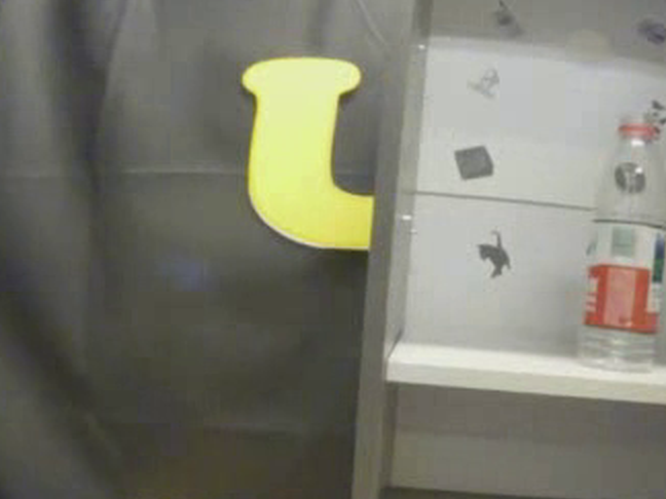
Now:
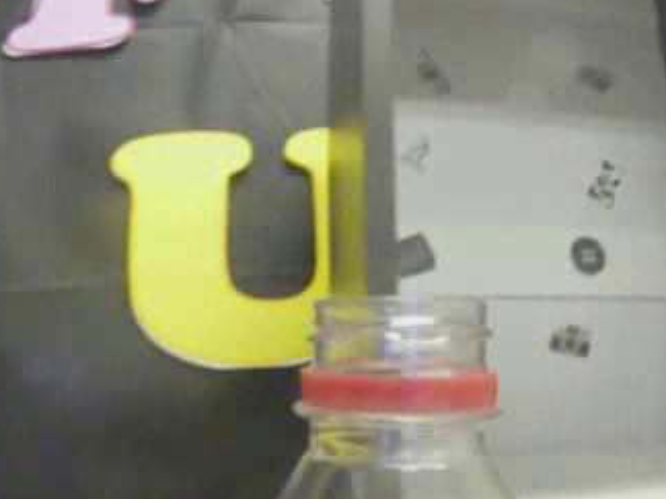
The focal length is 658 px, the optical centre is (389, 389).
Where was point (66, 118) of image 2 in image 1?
[207, 41]
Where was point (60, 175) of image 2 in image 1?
[200, 86]
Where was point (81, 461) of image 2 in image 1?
[186, 317]
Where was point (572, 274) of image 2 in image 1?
[617, 193]
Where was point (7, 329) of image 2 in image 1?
[141, 206]
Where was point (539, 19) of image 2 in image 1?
out of view
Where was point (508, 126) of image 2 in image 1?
[569, 61]
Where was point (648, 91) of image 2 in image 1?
out of view
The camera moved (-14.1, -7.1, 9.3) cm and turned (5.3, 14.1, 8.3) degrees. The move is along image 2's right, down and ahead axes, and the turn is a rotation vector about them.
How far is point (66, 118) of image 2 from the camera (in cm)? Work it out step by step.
In image 1: (207, 41)
Lens distortion: too large to triangulate
Estimated depth ≈ 67.3 cm
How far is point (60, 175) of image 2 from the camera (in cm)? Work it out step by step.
In image 1: (200, 86)
Lens distortion: too large to triangulate
Estimated depth ≈ 67.2 cm
